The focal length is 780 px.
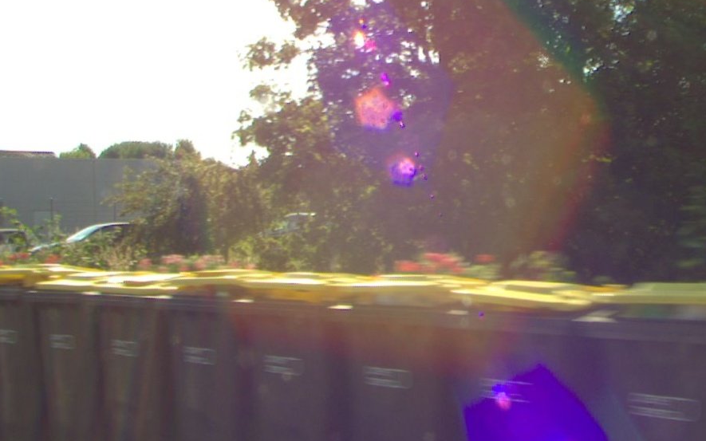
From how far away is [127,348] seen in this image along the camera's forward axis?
441cm

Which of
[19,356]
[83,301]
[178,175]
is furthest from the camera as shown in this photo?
[178,175]

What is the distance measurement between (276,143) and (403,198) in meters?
3.32

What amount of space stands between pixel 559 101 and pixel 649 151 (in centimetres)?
183

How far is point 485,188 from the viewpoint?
12.2 m

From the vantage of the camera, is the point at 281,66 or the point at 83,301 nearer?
the point at 83,301

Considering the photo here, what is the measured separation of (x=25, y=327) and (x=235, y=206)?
1033 centimetres

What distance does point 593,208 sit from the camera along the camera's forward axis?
13.3 m

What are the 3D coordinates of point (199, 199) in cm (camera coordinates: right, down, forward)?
(-278, -37, 1491)

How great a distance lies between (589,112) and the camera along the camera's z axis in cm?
1332

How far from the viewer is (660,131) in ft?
48.0

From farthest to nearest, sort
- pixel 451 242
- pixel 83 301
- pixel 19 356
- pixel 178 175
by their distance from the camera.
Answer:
pixel 178 175 → pixel 451 242 → pixel 19 356 → pixel 83 301

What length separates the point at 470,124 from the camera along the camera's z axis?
11.6 meters

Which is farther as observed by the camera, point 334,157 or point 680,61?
point 680,61

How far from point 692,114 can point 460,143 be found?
4728 mm

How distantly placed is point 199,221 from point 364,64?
13.6 feet

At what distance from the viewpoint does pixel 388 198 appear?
12.0 metres

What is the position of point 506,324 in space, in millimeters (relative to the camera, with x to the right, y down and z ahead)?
(572, 372, 2863)

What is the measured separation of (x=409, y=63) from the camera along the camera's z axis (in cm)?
1455

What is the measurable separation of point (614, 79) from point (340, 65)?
17.4 ft

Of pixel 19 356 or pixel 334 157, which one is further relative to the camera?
pixel 334 157

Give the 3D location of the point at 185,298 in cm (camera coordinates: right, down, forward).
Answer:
(-83, 38, 407)

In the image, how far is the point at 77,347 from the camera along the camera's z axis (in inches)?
188
